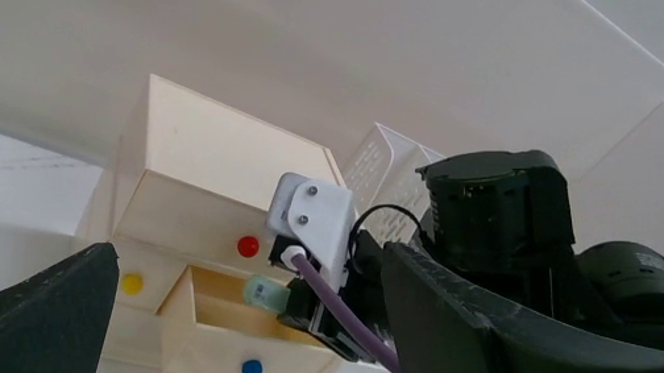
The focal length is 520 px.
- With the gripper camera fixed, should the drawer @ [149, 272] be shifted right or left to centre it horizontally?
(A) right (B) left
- (A)
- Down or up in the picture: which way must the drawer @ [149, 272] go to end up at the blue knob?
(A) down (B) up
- (A)
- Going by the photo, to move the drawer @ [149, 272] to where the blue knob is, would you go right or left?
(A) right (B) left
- (A)
